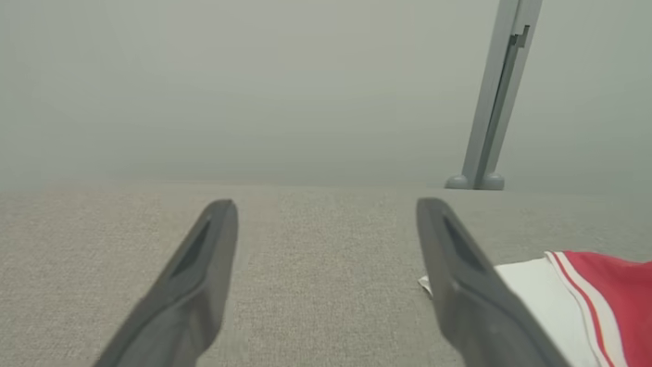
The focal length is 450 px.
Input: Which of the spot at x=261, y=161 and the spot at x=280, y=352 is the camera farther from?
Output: The spot at x=261, y=161.
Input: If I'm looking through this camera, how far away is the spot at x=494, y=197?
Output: Approx. 49.3 centimeters.
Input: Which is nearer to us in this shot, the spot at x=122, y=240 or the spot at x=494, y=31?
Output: The spot at x=122, y=240.
